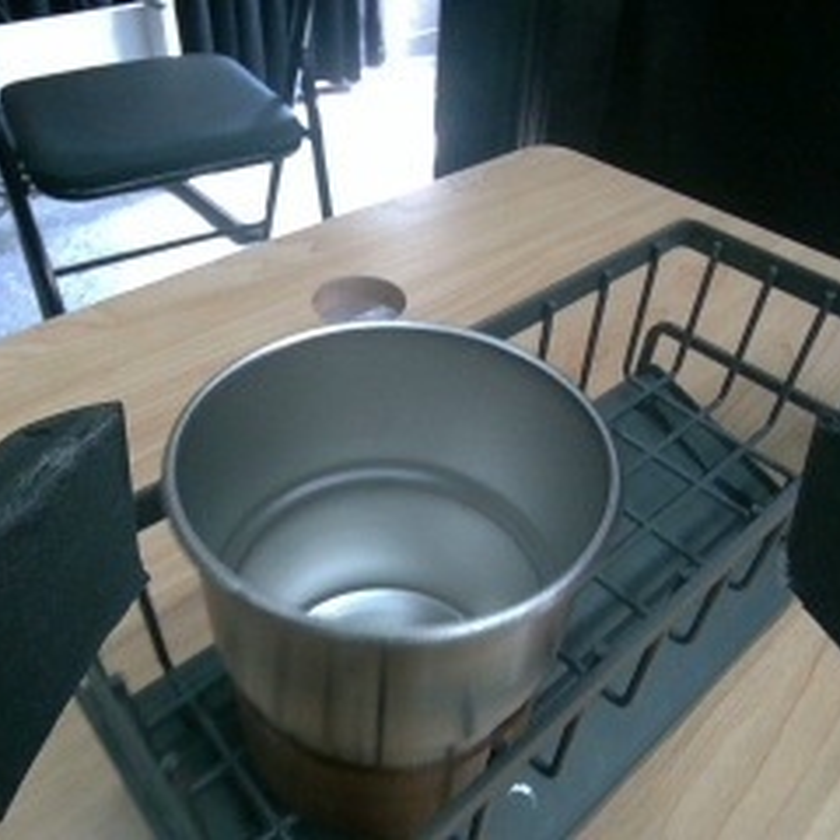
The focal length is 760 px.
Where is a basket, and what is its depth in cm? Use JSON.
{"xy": [771, 351], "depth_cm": 37.8}
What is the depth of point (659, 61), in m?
1.36
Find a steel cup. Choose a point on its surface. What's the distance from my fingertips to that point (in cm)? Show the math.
Where the fingertips would meet: pixel (456, 471), depth: about 11.4 cm
Steel cup: pixel (393, 540), depth: about 19.2 cm
Ahead = object depth - fingertip depth = 19.2 - 11.4 = 7.8 cm
Right of the fingertips: about -0.9 cm
Down from the fingertips: about 2.3 cm
Total distance = sqrt(ahead^2 + right^2 + down^2) = sqrt(7.8^2 + (-0.9)^2 + 2.3^2) = 8.2 cm
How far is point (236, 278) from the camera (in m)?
0.42
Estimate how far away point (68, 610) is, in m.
0.08
